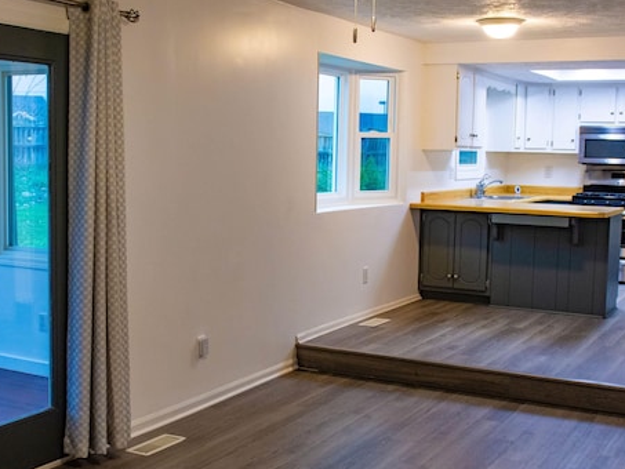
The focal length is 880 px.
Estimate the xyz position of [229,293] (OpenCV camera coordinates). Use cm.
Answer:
(-48, 34, 508)

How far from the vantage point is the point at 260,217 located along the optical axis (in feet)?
17.5

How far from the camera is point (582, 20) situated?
19.5 ft

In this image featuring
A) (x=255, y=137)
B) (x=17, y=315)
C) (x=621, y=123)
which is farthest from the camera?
(x=621, y=123)

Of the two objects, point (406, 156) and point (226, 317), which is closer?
point (226, 317)

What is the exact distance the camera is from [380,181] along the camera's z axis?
23.8 ft

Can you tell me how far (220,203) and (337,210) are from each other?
153 cm

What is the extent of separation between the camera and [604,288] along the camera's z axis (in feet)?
22.8

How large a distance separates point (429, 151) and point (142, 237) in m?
4.06

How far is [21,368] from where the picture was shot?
12.3 ft

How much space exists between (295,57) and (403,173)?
2.09m

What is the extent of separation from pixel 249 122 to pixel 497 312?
299 centimetres

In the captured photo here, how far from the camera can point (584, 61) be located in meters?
6.99

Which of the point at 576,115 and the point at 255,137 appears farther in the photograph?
the point at 576,115

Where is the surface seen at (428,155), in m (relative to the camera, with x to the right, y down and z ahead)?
(1.02, -0.70, 7.86)

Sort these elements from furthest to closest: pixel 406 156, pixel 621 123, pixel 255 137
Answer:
pixel 621 123 > pixel 406 156 > pixel 255 137

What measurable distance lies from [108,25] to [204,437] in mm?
2046

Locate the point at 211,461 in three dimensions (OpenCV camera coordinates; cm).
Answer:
(-47, 105, 404)

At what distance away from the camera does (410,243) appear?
7.57m

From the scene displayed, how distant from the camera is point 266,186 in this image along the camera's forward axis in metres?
5.38

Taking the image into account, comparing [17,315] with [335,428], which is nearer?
[17,315]

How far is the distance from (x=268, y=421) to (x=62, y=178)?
5.70 ft

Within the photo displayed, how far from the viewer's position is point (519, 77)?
29.5 feet
